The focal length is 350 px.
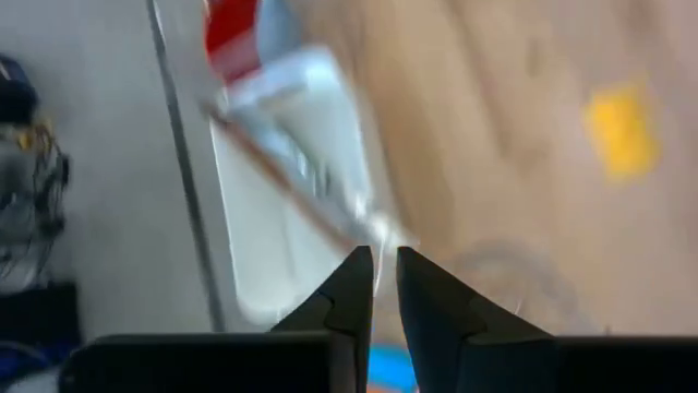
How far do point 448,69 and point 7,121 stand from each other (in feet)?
10.458

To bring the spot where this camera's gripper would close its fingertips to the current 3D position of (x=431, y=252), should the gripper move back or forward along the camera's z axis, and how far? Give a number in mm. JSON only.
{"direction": "forward", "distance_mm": 204}

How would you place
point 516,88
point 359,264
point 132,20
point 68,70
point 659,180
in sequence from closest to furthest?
point 359,264 < point 659,180 < point 516,88 < point 132,20 < point 68,70

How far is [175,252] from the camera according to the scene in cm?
179.9

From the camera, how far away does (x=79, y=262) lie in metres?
2.199

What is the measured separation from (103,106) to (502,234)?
2466 mm

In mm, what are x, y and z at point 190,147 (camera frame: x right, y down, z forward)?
(-801, -257, 1741)

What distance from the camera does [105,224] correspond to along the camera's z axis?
2074mm

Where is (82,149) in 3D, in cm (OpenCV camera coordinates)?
(-168.2, -31.7, 217.7)

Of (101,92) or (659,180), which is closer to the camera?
(659,180)

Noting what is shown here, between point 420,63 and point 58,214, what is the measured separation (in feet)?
9.272

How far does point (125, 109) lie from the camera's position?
6.487ft

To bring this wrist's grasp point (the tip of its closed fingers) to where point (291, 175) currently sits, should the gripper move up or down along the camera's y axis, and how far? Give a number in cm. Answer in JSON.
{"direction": "up", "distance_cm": 4.2}

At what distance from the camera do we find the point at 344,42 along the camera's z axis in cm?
35.7

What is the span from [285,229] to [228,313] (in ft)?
4.766

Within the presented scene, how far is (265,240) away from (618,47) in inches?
12.89

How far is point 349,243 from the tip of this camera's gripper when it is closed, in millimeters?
207

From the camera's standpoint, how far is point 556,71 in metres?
0.271

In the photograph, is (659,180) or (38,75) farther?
(38,75)

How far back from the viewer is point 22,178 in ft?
8.049

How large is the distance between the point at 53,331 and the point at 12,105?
1.505 meters

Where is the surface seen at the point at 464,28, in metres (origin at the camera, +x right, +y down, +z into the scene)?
(0.097, -0.148, 0.303)

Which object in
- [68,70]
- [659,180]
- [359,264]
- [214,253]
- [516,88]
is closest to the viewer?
[359,264]

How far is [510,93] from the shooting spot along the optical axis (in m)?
0.285

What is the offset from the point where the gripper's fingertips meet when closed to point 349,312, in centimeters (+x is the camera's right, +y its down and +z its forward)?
(-1.1, 0.2, -4.4)

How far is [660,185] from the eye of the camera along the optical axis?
24.1 centimetres

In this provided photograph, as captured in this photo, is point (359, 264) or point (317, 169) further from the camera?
point (317, 169)
